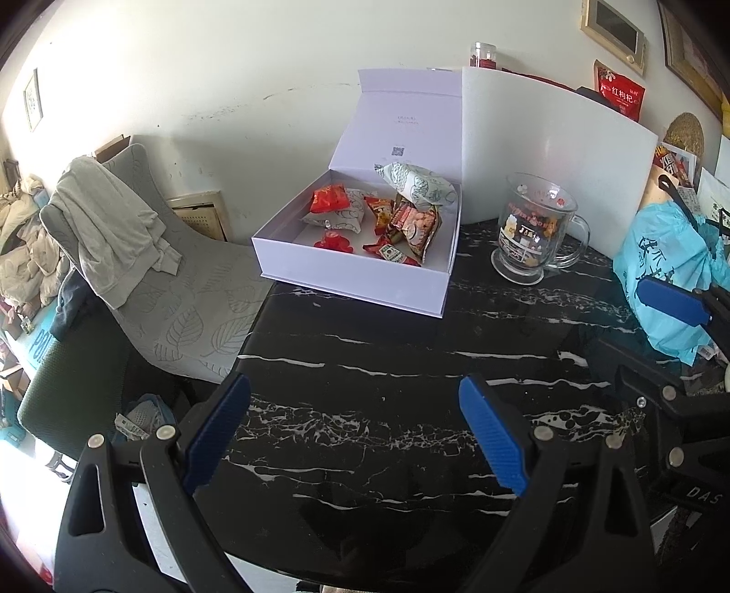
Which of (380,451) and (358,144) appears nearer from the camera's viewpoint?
(380,451)

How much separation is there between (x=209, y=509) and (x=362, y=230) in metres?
0.383

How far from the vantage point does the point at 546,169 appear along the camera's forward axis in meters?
0.341

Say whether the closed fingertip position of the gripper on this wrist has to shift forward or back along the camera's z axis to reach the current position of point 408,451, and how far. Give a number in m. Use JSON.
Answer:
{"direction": "forward", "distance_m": 0.062}

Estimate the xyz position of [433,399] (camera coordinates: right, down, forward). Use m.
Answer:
(0.066, 0.092, 0.222)

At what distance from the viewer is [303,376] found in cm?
24.7

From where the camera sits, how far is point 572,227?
1.235 ft

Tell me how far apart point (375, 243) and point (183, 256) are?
2.310 ft

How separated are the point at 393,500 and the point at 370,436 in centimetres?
5.7

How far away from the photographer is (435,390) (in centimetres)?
22.9

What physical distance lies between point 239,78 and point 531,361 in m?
0.867

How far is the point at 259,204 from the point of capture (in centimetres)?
83.2

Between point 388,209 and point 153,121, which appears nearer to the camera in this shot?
point 388,209

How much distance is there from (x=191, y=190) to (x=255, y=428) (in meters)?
0.923

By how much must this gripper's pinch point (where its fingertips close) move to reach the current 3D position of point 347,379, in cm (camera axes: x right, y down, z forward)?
(-0.8, 4.3, 11.2)

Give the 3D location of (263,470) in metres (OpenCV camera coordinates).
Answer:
(-0.075, 0.143, 0.183)

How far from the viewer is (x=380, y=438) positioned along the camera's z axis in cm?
20.3

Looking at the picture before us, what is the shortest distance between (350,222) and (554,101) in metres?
0.369

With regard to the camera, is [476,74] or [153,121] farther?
[153,121]

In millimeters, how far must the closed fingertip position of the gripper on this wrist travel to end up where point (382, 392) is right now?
116

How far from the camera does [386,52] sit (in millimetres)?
466

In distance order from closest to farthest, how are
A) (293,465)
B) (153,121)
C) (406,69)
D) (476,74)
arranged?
1. (293,465)
2. (476,74)
3. (406,69)
4. (153,121)

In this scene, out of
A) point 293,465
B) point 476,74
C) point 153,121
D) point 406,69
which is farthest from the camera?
point 153,121

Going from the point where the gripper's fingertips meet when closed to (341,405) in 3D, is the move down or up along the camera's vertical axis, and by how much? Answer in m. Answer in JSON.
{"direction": "down", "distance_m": 0.061}

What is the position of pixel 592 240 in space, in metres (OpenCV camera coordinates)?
(0.414, -0.092, 0.356)

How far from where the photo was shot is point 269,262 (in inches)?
12.68

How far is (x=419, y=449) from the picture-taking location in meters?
0.192
